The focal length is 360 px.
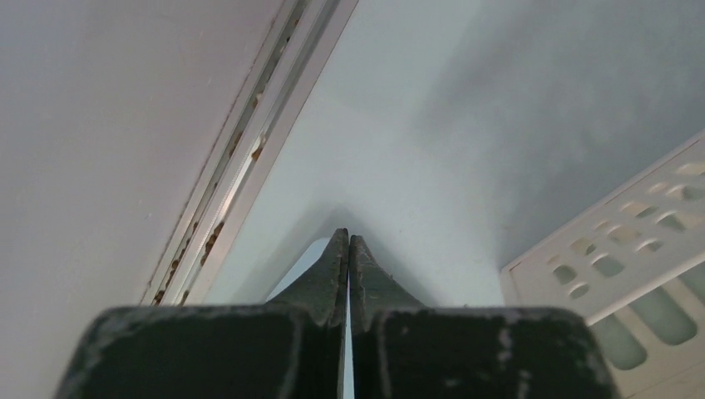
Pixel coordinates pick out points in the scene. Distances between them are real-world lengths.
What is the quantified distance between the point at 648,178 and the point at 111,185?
30.5 centimetres

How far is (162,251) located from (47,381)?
0.141 m

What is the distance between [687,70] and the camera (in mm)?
156

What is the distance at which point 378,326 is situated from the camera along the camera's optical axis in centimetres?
3.8

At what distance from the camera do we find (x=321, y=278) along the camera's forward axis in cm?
9.6

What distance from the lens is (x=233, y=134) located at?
0.295 metres

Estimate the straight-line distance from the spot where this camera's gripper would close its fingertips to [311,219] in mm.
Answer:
78

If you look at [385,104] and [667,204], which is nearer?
[667,204]

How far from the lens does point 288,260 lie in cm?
23.2

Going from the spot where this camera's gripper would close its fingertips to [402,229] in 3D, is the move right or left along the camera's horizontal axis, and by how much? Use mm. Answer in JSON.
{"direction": "right", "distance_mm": 29}

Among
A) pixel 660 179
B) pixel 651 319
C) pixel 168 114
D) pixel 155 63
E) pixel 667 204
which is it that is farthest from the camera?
pixel 168 114

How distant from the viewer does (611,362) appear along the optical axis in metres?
0.175

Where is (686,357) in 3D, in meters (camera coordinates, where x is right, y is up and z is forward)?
(0.152, -0.072, 0.163)

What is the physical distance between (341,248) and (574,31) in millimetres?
153

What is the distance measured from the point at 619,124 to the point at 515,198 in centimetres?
5.7

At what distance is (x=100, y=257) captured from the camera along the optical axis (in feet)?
0.882

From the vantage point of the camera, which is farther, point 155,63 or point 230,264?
point 230,264

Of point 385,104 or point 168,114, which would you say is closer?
point 385,104

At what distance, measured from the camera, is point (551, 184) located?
0.178 m

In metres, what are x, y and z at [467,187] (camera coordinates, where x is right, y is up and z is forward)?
(0.061, 0.007, 0.191)

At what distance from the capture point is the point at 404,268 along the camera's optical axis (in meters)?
0.206

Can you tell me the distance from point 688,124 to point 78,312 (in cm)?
41.3

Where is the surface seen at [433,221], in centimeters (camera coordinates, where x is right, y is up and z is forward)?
(4.4, -1.1, 19.9)

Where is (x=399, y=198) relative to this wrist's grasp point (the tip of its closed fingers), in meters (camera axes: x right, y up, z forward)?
(0.027, 0.019, 0.054)

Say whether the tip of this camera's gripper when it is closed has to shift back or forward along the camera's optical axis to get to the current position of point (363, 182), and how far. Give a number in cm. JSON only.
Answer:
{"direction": "forward", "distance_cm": 6.1}

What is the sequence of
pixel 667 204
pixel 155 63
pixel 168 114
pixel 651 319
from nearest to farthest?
pixel 667 204
pixel 651 319
pixel 155 63
pixel 168 114

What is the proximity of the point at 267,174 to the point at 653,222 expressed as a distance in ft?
0.643
